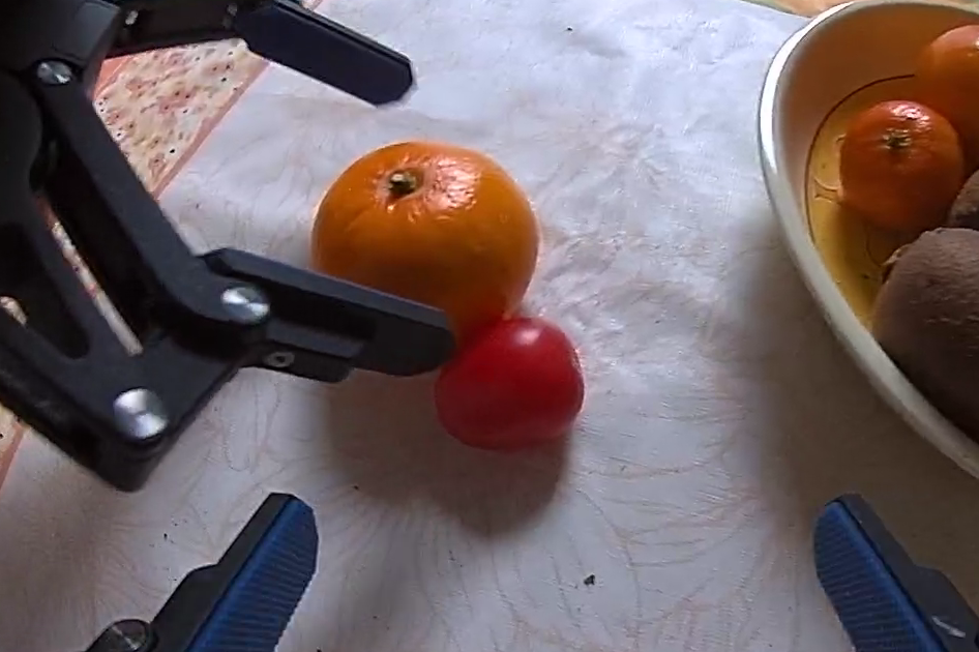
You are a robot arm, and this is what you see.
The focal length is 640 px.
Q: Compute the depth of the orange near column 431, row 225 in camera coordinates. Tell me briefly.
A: The camera is 0.137m from the orange near column 431, row 225.
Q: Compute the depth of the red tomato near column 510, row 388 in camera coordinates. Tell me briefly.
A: The camera is 0.140m from the red tomato near column 510, row 388.
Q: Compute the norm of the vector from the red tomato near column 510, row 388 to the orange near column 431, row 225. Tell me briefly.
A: My estimate is 0.040m.
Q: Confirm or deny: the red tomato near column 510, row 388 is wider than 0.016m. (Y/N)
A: Y.
